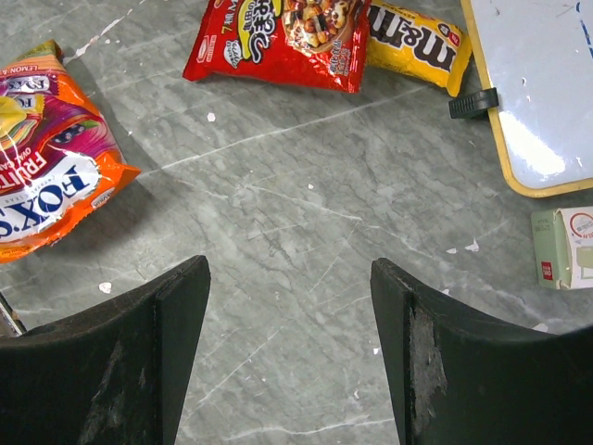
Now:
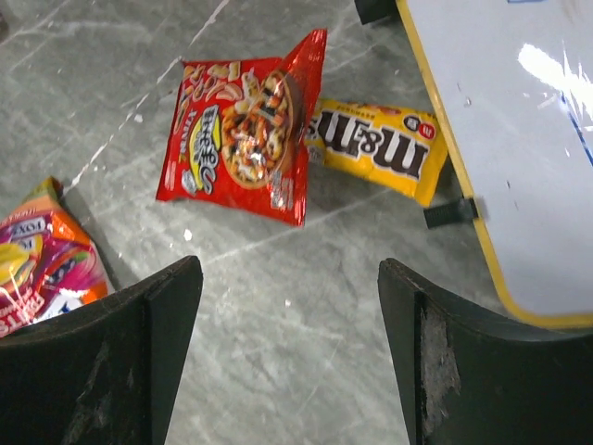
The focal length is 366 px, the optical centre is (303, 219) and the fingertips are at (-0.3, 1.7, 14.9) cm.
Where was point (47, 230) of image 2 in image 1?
[51, 90]
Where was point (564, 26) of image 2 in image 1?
out of view
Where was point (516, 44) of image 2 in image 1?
out of view
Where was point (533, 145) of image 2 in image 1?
[548, 47]
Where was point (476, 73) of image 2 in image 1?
out of view
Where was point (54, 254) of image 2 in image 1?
[59, 116]
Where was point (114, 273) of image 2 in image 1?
[123, 149]
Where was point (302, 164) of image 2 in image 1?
[361, 37]
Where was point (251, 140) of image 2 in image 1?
[316, 8]
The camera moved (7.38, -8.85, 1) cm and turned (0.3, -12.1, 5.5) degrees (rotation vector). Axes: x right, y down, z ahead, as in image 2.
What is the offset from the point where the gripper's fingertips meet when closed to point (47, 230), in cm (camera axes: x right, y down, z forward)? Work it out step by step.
Match in image 1: (51, 90)
Lens distortion: small
Corrected for the turn = (51, 90) rotated by (-0.3, 12.1, -5.5) degrees = (143, 125)
Shift in y = 125 − 230 = -105 px
Pixels from centre = 125 − 219 = -94 px
Depth = (focal length × move down − pixels from centre × move ahead) ÷ shift = (366 × (-8.85) − (-94) × 1) ÷ (-105) = (-3239.1 − (-94)) ÷ (-105) = -3145.1 ÷ (-105) = 30.0 cm
Right of the camera ≈ -21.3 cm
Down from the camera ≈ 0.9 cm
Offset = (right, down, depth) − fingertips = (-21.3, 0.9, 30.0) − (-0.3, 1.7, 14.9) = (-21.0, -0.8, 15.1) cm
Is that point where the fingertips would close? no
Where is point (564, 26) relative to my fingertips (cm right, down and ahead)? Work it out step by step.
Match in image 1: out of view, so can't triangulate
Estimated depth ≈ 17.1 cm
Right of the camera ≈ 12.4 cm
Down from the camera ≈ -9.2 cm
Offset = (right, down, depth) − fingertips = (12.4, -9.2, 17.1) − (-0.3, 1.7, 14.9) = (12.7, -10.9, 2.2) cm
Is that point where the fingertips would close? no
